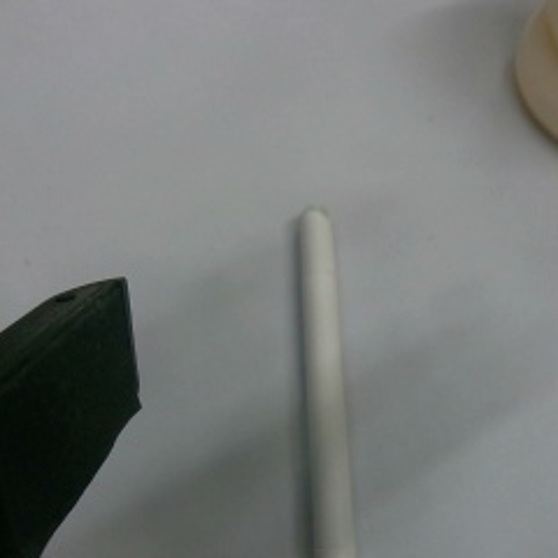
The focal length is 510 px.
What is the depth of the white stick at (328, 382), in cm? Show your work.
Actual span ≈ 1.3 cm
Opposite edges: (305, 384), (342, 381)
Span in the image = √((342 − 305)² + (384 − 381)²) = 37 px
Distance = focal length × actual span ÷ span in the image = 510 × 1.3 ÷ 37 = 17.9 cm
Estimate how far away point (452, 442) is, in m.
0.175
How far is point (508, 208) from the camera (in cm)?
21.9
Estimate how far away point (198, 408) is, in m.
0.170
